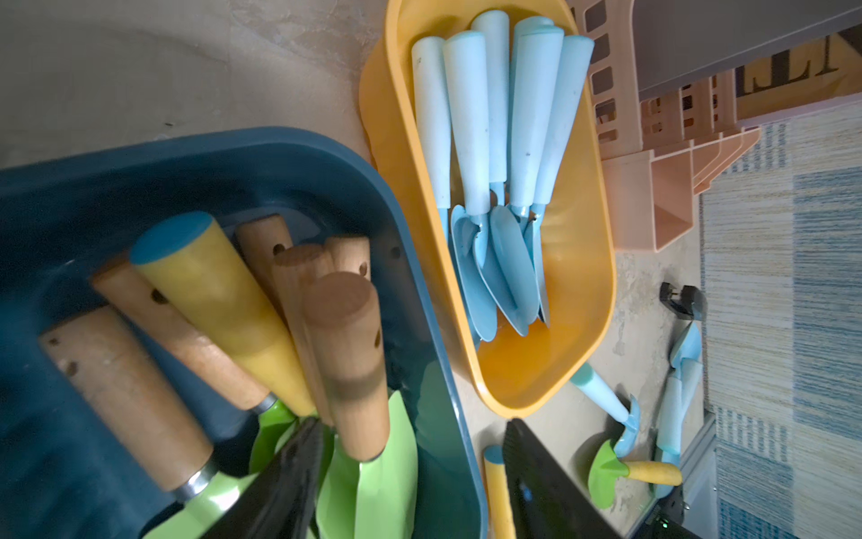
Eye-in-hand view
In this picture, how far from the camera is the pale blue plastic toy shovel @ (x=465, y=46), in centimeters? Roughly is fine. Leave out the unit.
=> 17
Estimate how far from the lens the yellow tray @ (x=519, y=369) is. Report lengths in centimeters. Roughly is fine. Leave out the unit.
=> 22
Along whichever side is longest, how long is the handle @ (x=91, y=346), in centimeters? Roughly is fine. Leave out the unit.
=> 8
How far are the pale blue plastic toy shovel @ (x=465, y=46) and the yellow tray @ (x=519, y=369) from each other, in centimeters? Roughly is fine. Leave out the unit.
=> 20
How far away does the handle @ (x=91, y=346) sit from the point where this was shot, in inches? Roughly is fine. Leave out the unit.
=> 4
